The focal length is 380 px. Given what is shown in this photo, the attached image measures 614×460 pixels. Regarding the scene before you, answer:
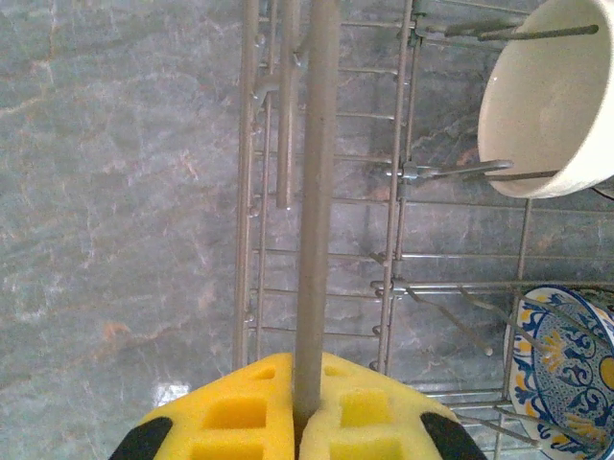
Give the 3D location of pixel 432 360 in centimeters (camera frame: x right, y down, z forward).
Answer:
(11.9, 11.9, 34.3)

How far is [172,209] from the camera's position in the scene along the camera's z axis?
0.29 metres

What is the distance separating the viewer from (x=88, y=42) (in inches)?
10.41

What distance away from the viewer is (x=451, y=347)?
1.130 ft

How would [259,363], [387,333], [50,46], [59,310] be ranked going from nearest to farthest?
[259,363] < [50,46] < [59,310] < [387,333]

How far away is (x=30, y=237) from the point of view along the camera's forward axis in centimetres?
27.4

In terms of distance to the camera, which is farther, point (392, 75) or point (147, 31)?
point (392, 75)

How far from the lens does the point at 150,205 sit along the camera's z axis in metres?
0.29

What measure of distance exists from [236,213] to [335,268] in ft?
0.31

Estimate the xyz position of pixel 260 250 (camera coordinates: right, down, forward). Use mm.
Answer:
(-33, 16, 302)

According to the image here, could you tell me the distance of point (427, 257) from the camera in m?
0.33

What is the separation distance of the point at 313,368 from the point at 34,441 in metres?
0.34

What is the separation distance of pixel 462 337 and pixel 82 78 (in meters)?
0.38

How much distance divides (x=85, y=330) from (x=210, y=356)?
9.7 cm

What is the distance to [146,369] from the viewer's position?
0.30m

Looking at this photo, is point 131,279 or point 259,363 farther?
point 131,279

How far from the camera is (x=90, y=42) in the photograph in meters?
0.27
